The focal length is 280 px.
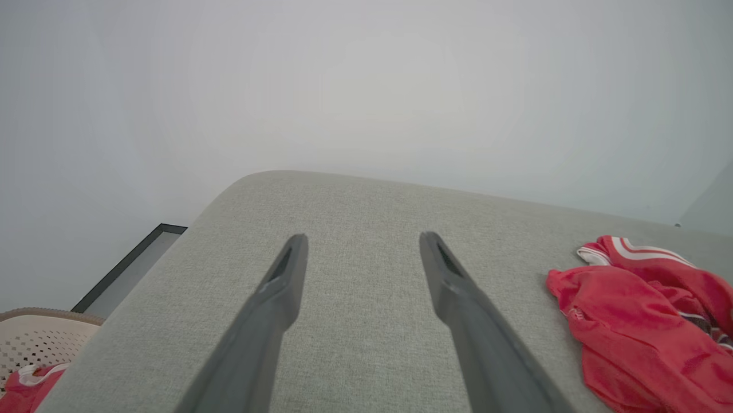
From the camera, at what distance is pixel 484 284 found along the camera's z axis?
0.283 metres

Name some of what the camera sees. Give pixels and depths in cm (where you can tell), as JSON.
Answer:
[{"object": "perforated beige basket", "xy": [40, 338]}, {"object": "garment", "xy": [635, 321], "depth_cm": 21.6}]

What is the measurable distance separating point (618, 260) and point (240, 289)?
16.05 inches

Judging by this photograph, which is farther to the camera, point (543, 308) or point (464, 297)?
point (543, 308)

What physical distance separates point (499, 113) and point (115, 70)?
30.17 inches

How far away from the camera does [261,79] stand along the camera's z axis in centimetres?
53.4

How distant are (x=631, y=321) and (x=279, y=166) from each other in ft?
2.011

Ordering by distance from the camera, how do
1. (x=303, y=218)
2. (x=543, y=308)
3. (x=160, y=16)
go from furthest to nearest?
(x=160, y=16) → (x=303, y=218) → (x=543, y=308)

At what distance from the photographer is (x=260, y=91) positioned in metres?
0.546

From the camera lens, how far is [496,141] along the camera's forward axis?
571 millimetres

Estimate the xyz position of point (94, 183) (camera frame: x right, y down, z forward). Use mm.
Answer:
(-559, -29, 555)

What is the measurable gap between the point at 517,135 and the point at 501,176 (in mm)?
96

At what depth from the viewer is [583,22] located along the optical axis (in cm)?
44.4

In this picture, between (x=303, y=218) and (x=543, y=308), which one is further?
(x=303, y=218)

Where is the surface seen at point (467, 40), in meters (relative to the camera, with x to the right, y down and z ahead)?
(0.174, -0.268, 0.472)

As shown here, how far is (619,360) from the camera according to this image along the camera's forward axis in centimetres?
20.4

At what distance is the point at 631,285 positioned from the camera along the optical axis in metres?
0.233

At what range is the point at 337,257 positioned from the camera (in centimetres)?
30.7
